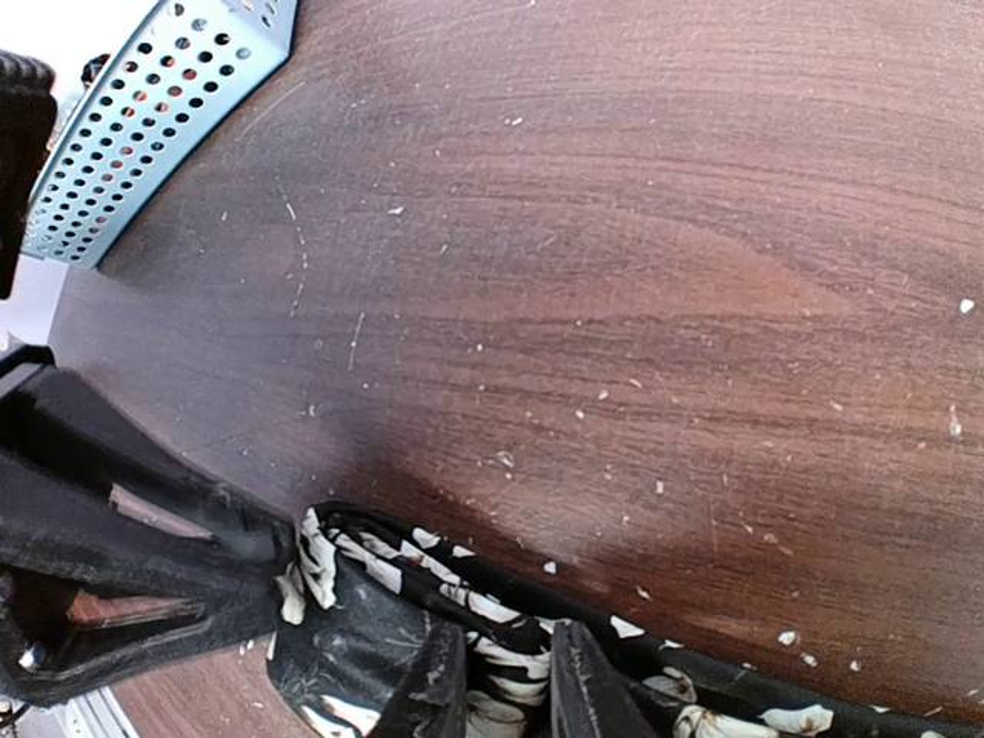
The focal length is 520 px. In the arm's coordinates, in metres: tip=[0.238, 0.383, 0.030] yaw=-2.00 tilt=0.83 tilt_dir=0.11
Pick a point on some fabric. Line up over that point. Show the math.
Fabric: pixel (377, 583)
Spot straight below the gripper: (507, 646)
Gap right in the image ≈ -0.025 m
Gap up in the image ≈ 0.012 m
Image right, in the arm's axes = (cos(yaw), sin(yaw)) = (cos(-2.00), sin(-2.00)) = (-0.416, -0.909)
Image up, in the arm's axes = (-sin(yaw), cos(yaw)) = (0.909, -0.416)
Move = gap right · image right + gap up · image up = -0.025 · (-0.416, -0.909) + 0.012 · (0.909, -0.416) = (0.021, 0.018) m
New position = tip + move = (0.238, 0.383) + (0.021, 0.018) = (0.259, 0.401) m
Distance to move = √(0.021² + 0.018²) = 0.028 m
Lined up before the move (within 0.02 m)? 0.028 ≥ 0.02, so no
